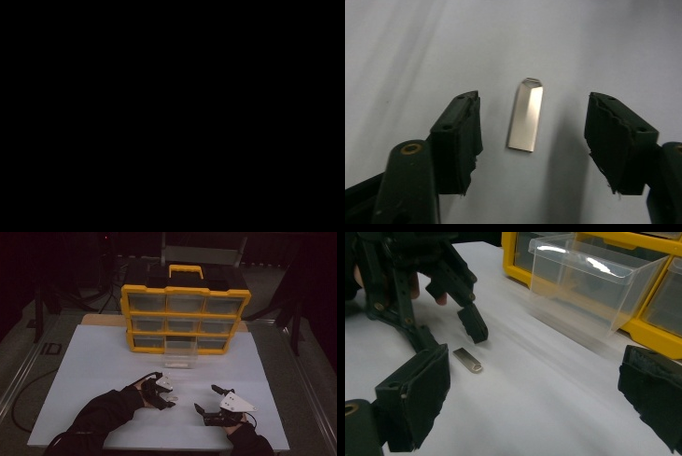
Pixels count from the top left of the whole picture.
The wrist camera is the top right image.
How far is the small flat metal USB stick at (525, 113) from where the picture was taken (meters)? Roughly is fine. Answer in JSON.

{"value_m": 0.12}

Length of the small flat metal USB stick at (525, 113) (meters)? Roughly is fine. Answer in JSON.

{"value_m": 0.04}

